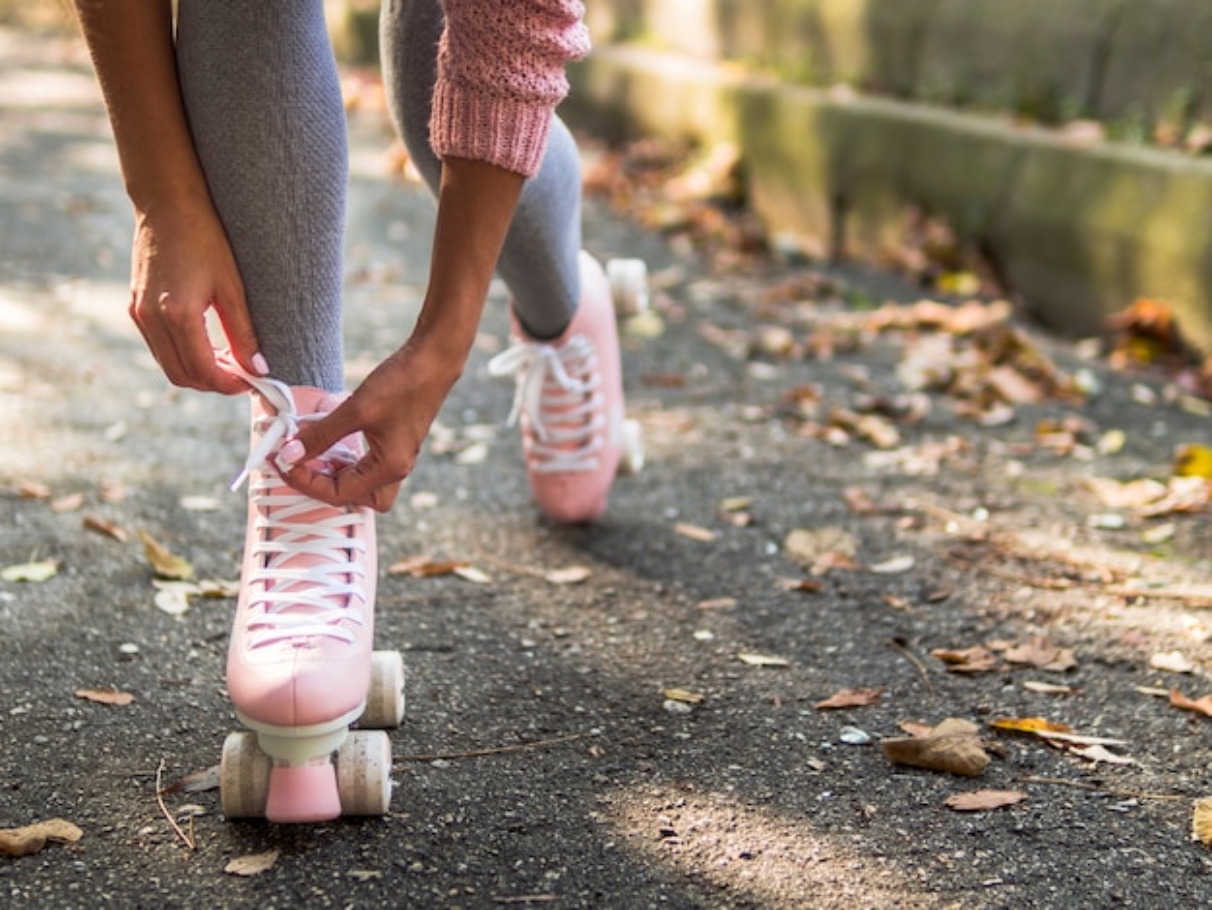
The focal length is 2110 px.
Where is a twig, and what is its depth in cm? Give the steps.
Pixel: (490, 752)
Endpoints: (395, 759), (583, 738)
Apparent size = √((583 − 395)² + (759 − 738)²) = 189 px
Physical size ≈ 12.7 cm
Distance = focal length × physical size ÷ apparent size = 2110 × 12.7 ÷ 189 = 141.8 cm
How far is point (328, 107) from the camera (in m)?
1.36
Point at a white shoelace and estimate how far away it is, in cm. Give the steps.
Pixel: (295, 539)
Endpoints: (268, 380), (314, 636)
Apparent size = √((314 − 268)² + (636 − 380)²) = 260 px
Physical size ≈ 16.8 cm
Distance = focal length × physical size ÷ apparent size = 2110 × 16.8 ÷ 260 = 136.3 cm
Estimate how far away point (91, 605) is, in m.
1.62
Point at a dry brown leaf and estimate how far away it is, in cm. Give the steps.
Pixel: (941, 750)
Endpoints: (883, 750), (984, 750)
Apparent size = 984 − 883 = 101 px
Physical size ≈ 6.7 cm
Distance = focal length × physical size ÷ apparent size = 2110 × 6.7 ÷ 101 = 140.0 cm
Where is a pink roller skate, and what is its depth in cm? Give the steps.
Pixel: (306, 639)
Endpoints: (291, 388), (314, 818)
Apparent size = √((314 − 291)² + (818 − 388)²) = 431 px
Physical size ≈ 27.0 cm
Distance = focal length × physical size ÷ apparent size = 2110 × 27.0 ÷ 431 = 132.2 cm
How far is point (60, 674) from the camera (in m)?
1.50
